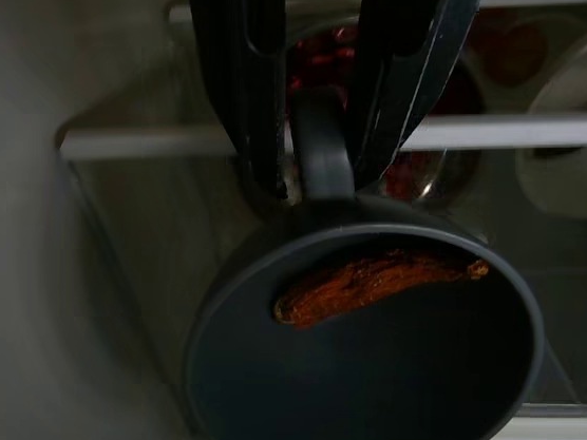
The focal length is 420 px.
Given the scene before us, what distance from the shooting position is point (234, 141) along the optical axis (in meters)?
0.08

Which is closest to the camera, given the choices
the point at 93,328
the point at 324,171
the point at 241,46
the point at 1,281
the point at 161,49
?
the point at 241,46

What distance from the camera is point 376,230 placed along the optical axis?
0.08 m

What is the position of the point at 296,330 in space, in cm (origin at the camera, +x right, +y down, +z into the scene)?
(0.1, 4.5, 16.7)

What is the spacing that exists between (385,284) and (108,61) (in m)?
0.18

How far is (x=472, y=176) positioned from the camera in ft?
1.08

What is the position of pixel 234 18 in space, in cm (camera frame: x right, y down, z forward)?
(-0.9, -3.0, 6.3)

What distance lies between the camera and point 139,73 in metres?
0.25

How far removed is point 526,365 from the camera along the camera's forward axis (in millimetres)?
124

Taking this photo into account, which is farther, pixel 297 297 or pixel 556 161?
pixel 556 161

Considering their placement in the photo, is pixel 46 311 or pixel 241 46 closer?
pixel 241 46

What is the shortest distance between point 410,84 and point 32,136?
141mm

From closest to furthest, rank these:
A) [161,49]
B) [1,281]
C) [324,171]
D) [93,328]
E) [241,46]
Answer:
[241,46], [324,171], [1,281], [93,328], [161,49]

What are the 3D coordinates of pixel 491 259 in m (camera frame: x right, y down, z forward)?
(0.045, 0.009, 0.095)

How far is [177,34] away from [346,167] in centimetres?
28.0

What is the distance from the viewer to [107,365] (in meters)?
0.19

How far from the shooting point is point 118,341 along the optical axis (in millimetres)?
206

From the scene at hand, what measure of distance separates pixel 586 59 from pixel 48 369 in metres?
0.36

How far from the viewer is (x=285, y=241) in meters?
0.09

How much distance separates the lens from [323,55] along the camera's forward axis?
0.976ft

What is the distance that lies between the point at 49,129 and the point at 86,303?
0.249ft
